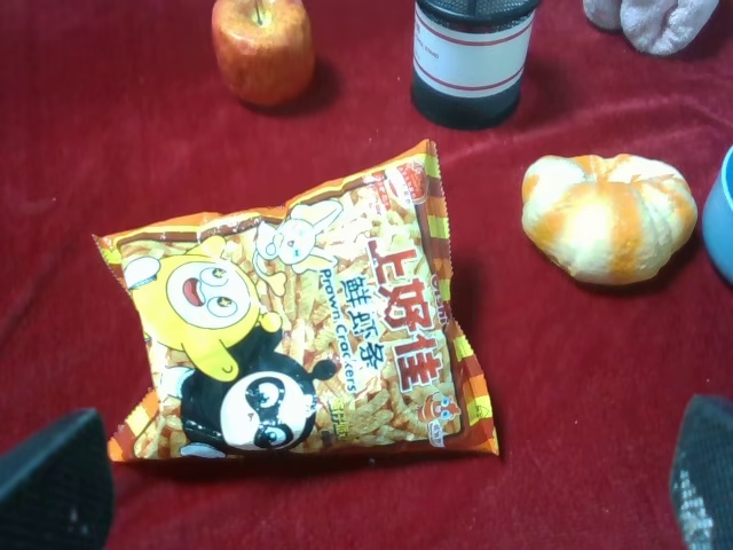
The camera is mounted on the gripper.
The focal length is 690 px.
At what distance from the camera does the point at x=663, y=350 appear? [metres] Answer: From the lens, the point at x=663, y=350 is about 0.409 m away.
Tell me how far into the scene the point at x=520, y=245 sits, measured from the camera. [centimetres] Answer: The range from the camera to the point at x=520, y=245 is 45.1 cm.
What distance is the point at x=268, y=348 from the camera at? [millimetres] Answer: The point at x=268, y=348 is at a depth of 359 mm.
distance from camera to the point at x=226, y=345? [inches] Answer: Measured from the camera, the point at x=226, y=345 is 13.9 in away.
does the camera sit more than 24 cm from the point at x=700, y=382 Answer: yes
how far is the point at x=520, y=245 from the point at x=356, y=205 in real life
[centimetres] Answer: The direct distance between the point at x=356, y=205 and the point at x=520, y=245 works out to 13.6 cm.
